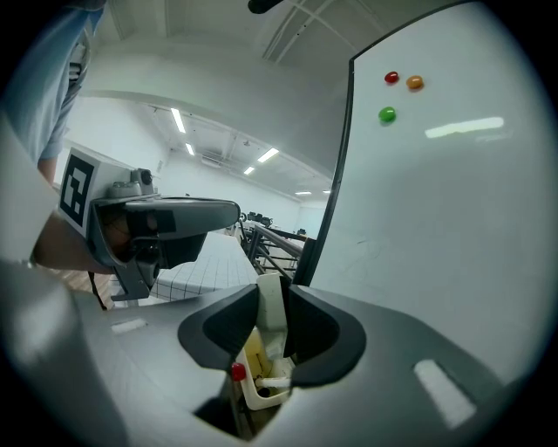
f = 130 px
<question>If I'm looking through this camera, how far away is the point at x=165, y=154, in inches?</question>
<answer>165.7in.</answer>
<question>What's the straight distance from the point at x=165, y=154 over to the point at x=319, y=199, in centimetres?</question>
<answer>696.1cm.</answer>
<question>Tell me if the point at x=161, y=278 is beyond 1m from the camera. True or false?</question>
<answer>False.</answer>
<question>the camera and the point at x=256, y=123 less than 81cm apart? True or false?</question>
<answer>False.</answer>
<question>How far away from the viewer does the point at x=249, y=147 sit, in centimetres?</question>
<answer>419.9cm.</answer>
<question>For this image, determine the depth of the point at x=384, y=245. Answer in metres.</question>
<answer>0.130m.</answer>
